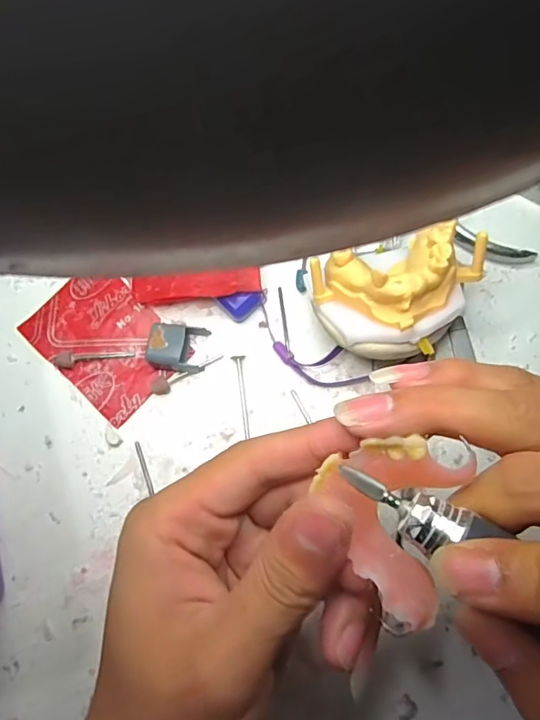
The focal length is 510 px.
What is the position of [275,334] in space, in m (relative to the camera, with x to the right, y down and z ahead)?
(0.003, -0.014, 0.284)

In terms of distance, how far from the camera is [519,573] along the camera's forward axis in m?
0.12

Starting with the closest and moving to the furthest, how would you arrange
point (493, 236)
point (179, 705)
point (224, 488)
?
point (179, 705), point (224, 488), point (493, 236)

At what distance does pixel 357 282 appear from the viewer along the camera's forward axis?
235 mm

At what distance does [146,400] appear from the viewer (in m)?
0.28

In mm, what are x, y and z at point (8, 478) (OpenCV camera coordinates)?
(-136, 62, 267)

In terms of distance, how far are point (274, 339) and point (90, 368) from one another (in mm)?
102

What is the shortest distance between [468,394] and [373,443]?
30mm

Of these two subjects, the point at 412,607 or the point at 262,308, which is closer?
the point at 412,607

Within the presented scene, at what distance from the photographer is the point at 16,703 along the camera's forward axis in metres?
0.24

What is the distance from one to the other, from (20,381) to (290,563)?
20.5cm

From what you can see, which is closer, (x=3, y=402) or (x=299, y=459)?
(x=299, y=459)

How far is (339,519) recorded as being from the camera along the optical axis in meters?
0.14

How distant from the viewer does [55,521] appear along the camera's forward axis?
26.3 cm

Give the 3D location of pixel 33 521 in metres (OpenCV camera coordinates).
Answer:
(-0.121, 0.082, 0.262)

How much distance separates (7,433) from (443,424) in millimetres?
232

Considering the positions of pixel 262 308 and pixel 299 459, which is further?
pixel 262 308

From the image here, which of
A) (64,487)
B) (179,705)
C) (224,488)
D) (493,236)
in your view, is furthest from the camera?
(493,236)

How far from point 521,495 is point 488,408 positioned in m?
0.02

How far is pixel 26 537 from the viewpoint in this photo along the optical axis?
0.26m

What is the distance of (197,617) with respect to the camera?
0.15 m

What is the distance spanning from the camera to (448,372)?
0.512 feet

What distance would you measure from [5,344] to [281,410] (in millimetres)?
158
